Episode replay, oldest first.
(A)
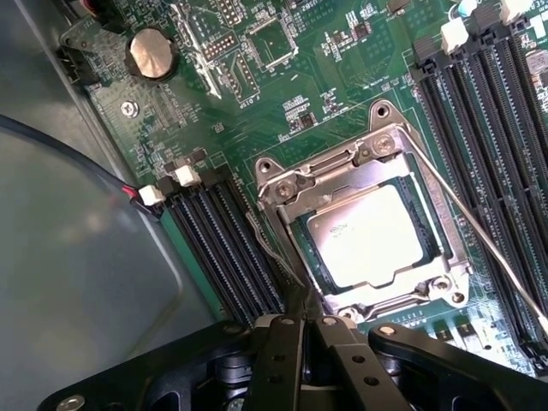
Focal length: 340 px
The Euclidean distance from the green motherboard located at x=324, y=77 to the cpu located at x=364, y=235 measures 71 mm.
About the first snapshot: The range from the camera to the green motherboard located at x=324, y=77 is 143 mm.
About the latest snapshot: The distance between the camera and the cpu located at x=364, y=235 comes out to 151 mm.
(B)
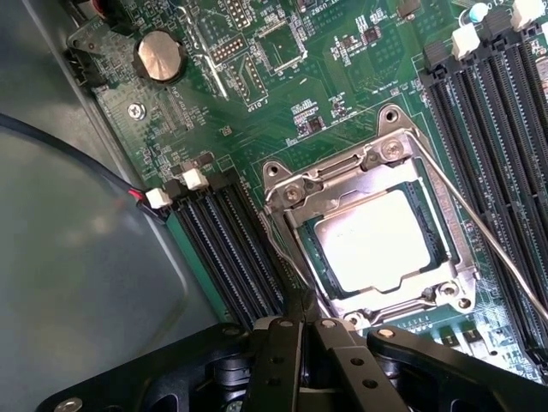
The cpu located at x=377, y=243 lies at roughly 151 mm from the camera.
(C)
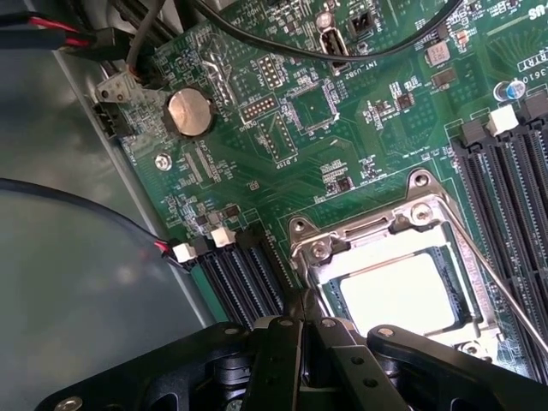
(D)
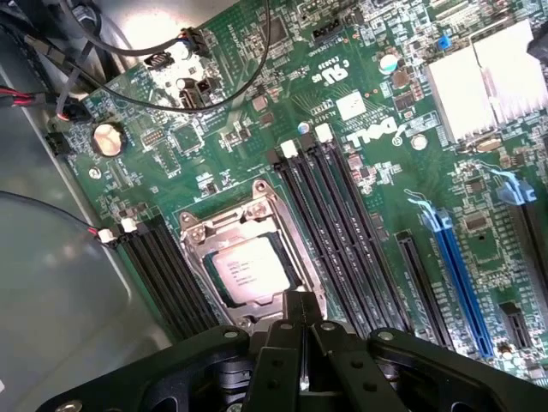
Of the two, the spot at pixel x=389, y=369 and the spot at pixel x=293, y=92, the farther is the spot at pixel x=293, y=92.
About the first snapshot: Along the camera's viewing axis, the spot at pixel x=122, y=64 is 156 mm out.
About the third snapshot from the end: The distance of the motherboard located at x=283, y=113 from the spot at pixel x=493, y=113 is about 86 mm.
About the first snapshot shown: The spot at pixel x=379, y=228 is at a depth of 149 mm.
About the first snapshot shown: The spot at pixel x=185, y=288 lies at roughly 177 mm from the camera.
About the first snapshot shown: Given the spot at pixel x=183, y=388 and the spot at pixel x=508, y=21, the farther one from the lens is the spot at pixel x=508, y=21.
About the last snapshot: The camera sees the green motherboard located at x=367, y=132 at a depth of 189 mm.
